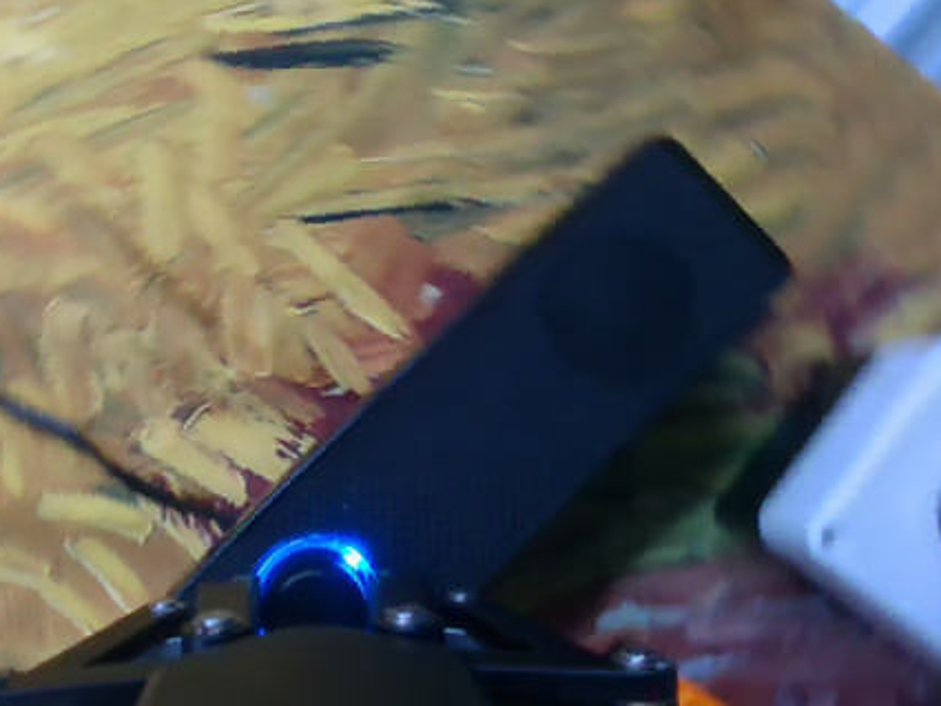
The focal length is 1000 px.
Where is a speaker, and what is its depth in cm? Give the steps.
Pixel: (638, 291)
Edges: (418, 355), (562, 506)
Span in the image = sqrt((562 - 418)**2 + (506 - 355)**2) = 209 px
True span ~ 5.4 cm
Depth = focal length * true span / span in the image = 1000 * 5.4 / 209 = 25.8 cm
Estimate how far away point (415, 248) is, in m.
0.320
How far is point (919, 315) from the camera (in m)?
0.321
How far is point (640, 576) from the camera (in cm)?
31.3
